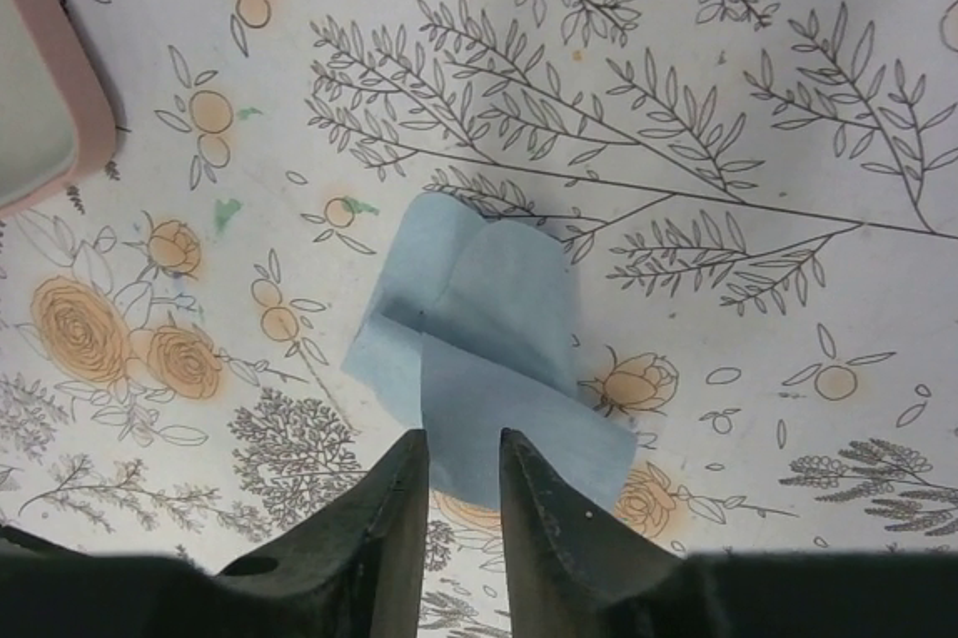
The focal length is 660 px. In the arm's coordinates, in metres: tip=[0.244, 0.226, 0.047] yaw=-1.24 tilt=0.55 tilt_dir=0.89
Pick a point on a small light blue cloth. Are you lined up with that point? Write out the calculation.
Small light blue cloth: at (463, 344)
Going straight down, the gripper lands at: (486, 407)
Offset right in the picture: about -0.008 m
Offset up in the picture: about 0.014 m
Picture right, in the arm's axes = (cos(yaw), sin(yaw)) = (cos(-1.24), sin(-1.24)) = (0.325, -0.946)
Picture up, in the arm's axes = (-sin(yaw), cos(yaw)) = (0.946, 0.325)
Move = offset right * picture right + offset up * picture up = -0.008 * (0.325, -0.946) + 0.014 * (0.946, 0.325) = (0.011, 0.012) m
Goal = tip + move = (0.244, 0.226) + (0.011, 0.012) = (0.255, 0.238) m
Length of the move = sqrt(0.011^2 + 0.012^2) = 0.016 m
Lined up (within 0.02 m)? 0.016 < 0.02, so yes
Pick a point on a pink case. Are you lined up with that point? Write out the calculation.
Pink case: at (90, 122)
Going straight down, the gripper lands at: (486, 407)
Offset right in the picture: about -0.108 m
Offset up in the picture: about 0.069 m
Picture right, in the arm's axes = (cos(yaw), sin(yaw)) = (cos(-1.24), sin(-1.24)) = (0.325, -0.946)
Picture up, in the arm's axes = (-sin(yaw), cos(yaw)) = (0.946, 0.325)
Move = offset right * picture right + offset up * picture up = -0.108 * (0.325, -0.946) + 0.069 * (0.946, 0.325) = (0.030, 0.125) m
Goal = tip + move = (0.244, 0.226) + (0.030, 0.125) = (0.274, 0.351) m
Length of the move = sqrt(0.030^2 + 0.125^2) = 0.129 m
Lined up (within 0.02 m)? 0.129 >= 0.02, so no
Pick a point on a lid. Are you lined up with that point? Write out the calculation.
Lid: at (20, 122)
Going straight down, the gripper lands at: (486, 407)
Offset right in the picture: about -0.146 m
Offset up in the picture: about 0.068 m
Picture right, in the arm's axes = (cos(yaw), sin(yaw)) = (cos(-1.24), sin(-1.24)) = (0.325, -0.946)
Picture up, in the arm's axes = (-sin(yaw), cos(yaw)) = (0.946, 0.325)
Move = offset right * picture right + offset up * picture up = -0.146 * (0.325, -0.946) + 0.068 * (0.946, 0.325) = (0.017, 0.160) m
Goal = tip + move = (0.244, 0.226) + (0.017, 0.160) = (0.261, 0.386) m
Length of the move = sqrt(0.017^2 + 0.160^2) = 0.161 m
Lined up (within 0.02 m)? 0.161 >= 0.02, so no
